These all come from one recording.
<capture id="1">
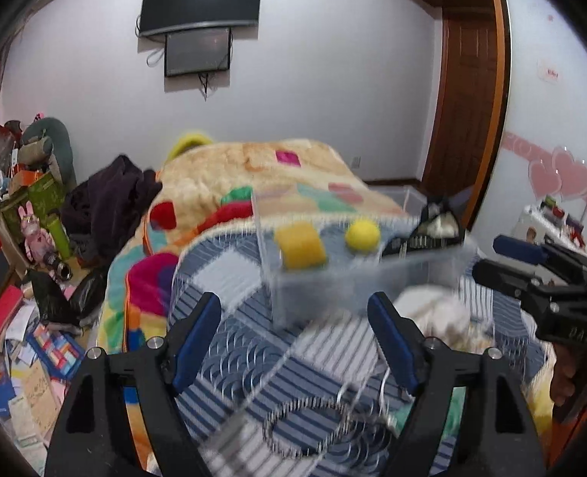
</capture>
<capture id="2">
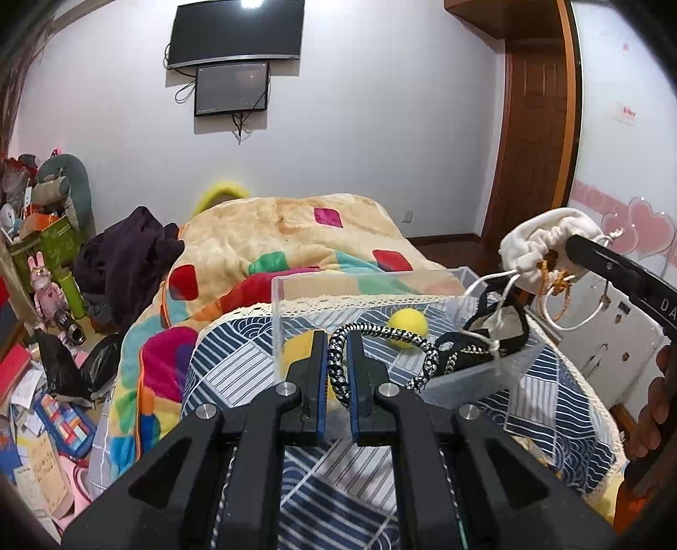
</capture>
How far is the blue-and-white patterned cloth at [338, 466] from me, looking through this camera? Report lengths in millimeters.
Close to 164 mm.
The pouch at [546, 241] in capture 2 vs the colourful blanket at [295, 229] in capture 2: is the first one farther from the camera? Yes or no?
no
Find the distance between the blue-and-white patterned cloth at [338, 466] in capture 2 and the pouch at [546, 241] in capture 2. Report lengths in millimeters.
Just about 222 mm.
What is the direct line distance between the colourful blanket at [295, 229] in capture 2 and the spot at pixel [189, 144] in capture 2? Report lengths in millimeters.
Close to 984 mm.
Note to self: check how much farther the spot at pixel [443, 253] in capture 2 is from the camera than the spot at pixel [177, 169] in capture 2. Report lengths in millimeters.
By about 817 mm.
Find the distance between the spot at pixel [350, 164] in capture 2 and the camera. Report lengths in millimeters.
It's 1491 mm away.
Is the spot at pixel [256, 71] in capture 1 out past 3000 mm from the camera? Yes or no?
no
